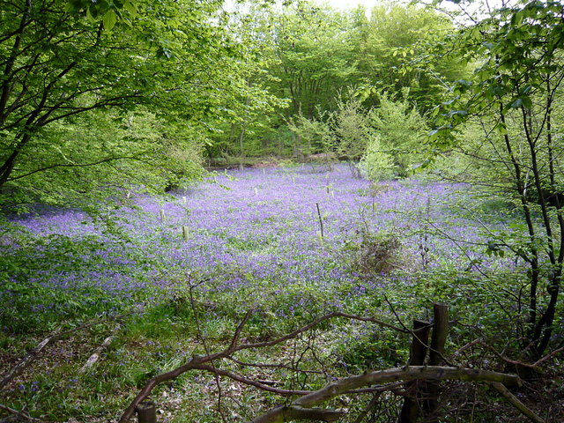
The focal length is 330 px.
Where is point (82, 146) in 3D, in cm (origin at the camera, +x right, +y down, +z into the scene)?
(-515, -167, 844)

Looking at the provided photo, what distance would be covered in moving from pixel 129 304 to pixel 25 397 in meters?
2.51

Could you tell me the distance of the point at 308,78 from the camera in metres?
40.9

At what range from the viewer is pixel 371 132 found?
1022 inches

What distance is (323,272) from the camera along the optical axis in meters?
7.42

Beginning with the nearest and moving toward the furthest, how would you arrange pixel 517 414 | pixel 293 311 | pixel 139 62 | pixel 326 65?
pixel 517 414
pixel 139 62
pixel 293 311
pixel 326 65

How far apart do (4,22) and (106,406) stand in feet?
16.6

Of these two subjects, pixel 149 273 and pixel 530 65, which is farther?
pixel 149 273

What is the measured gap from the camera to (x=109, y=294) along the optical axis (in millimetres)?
6227

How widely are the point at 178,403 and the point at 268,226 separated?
8726mm

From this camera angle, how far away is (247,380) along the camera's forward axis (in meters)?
1.58

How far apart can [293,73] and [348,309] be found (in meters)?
39.7

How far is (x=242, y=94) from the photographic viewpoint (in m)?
5.79

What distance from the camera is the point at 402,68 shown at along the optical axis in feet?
12.5

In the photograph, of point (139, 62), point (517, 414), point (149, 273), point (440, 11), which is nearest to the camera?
point (517, 414)

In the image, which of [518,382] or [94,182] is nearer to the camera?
[518,382]

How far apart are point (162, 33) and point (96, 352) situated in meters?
4.55

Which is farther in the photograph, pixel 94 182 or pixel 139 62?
pixel 94 182

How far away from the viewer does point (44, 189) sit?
6.33 metres

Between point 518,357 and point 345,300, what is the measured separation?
344 centimetres

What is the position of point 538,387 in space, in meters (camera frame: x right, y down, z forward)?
(2.32, 1.59, 2.95)

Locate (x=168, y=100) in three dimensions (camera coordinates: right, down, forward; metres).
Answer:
(-1.71, -1.67, 4.93)

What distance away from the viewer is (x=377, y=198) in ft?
55.1
